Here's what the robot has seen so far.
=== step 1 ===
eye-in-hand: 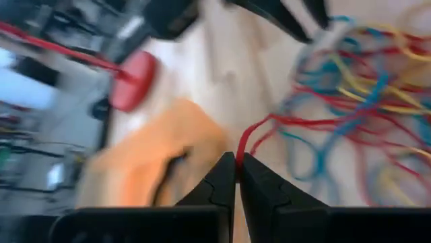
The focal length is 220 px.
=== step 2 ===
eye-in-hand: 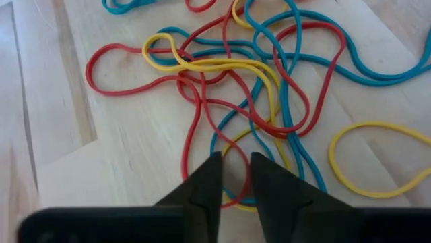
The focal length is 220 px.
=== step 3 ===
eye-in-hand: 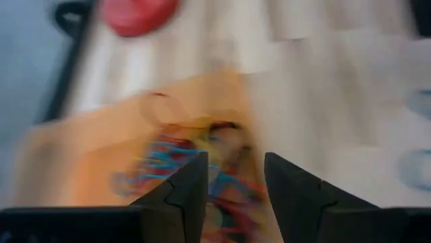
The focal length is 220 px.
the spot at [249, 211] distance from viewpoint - 210 millimeters
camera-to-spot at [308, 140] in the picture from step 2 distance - 106 millimeters
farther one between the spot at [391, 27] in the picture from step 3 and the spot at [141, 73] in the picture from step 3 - The spot at [141, 73] in the picture from step 3
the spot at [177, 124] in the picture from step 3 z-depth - 266 millimeters
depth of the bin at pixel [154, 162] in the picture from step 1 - 351 millimeters
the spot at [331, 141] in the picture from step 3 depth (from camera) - 223 millimeters
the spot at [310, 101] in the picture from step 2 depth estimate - 111 millimeters
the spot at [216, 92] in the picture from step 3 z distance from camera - 234 millimeters
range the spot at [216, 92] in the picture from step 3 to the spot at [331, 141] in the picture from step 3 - 129 millimeters
